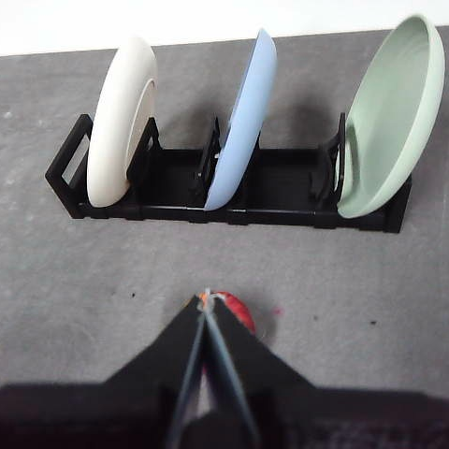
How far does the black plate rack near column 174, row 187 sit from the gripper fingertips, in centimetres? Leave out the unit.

43.0

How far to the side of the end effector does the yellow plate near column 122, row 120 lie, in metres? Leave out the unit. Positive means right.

-0.085

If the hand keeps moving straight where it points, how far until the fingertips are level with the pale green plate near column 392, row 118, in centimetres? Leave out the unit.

32.7

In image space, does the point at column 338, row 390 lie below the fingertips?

yes

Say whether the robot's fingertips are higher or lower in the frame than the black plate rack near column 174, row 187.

lower

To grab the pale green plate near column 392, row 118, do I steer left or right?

right

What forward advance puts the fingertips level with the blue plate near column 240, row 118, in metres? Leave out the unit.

0.264

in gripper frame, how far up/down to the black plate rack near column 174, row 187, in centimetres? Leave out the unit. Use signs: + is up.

-8.5

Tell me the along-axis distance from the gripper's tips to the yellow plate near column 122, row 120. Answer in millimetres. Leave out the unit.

304

